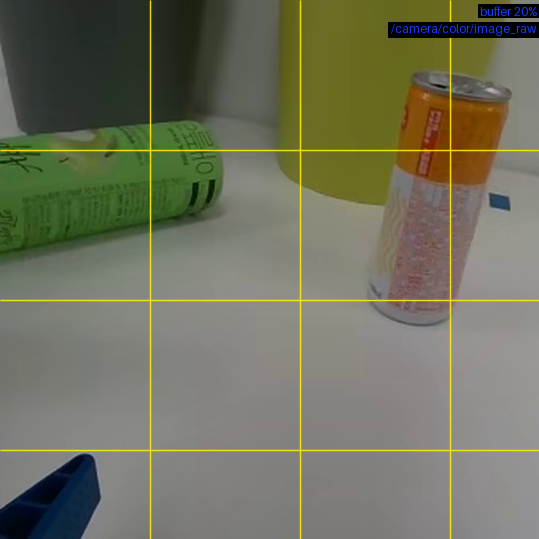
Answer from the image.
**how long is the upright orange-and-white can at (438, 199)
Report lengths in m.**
0.14 metres

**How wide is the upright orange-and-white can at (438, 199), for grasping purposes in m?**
0.05 metres

